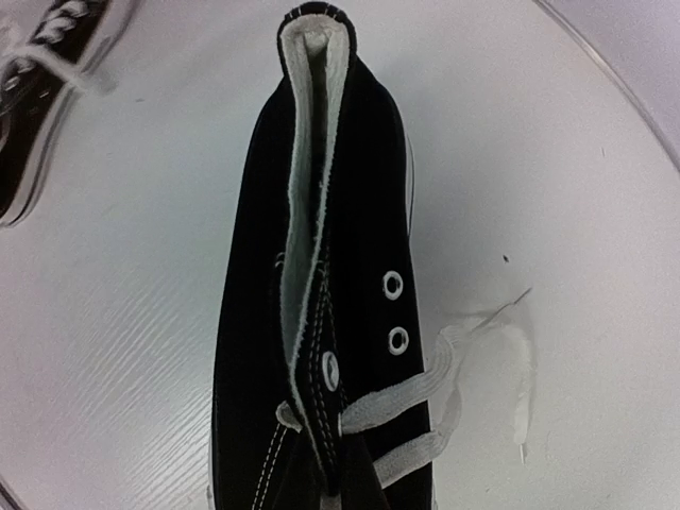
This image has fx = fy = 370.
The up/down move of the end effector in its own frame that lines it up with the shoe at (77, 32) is 155mm up.
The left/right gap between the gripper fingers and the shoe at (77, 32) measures 202mm to the left.
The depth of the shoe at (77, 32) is 201mm.
